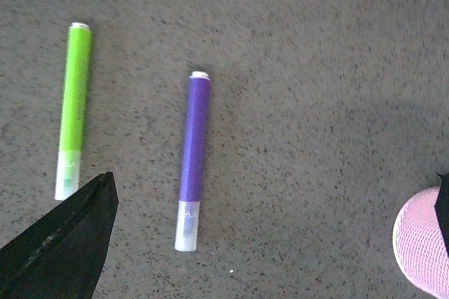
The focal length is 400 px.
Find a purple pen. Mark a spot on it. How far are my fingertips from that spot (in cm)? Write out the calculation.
Where the fingertips would meet: pixel (272, 190), depth: about 10.2 cm
Purple pen: pixel (199, 80), depth: about 30.4 cm
Forward = object depth - fingertip depth = 30.4 - 10.2 = 20.2 cm
Right of the fingertips: about -3.8 cm
Down from the fingertips: about -4.1 cm
Straight-line distance = sqrt(forward^2 + right^2 + down^2) = sqrt(20.2^2 + (-3.8)^2 + (-4.1)^2) = 21.0 cm
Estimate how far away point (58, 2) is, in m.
0.32
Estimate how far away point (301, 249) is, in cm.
30.2
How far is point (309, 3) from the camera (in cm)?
33.5
